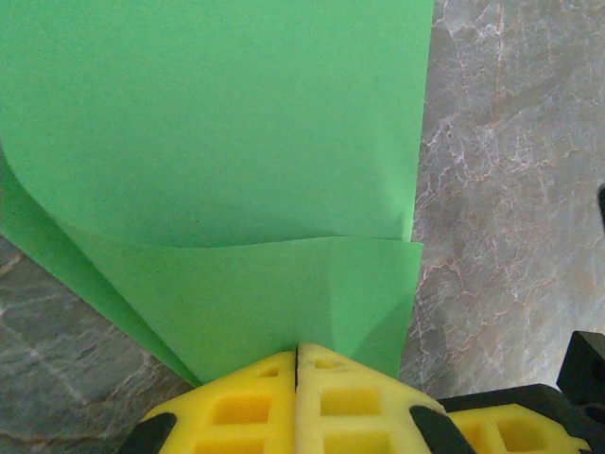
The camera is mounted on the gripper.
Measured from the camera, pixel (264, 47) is 8.1cm away.
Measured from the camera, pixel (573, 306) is 19.4cm away.
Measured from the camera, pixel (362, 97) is 9.9cm away.
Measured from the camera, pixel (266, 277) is 8.6cm away.
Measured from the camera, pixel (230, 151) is 7.9cm away.
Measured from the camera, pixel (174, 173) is 7.4cm away.
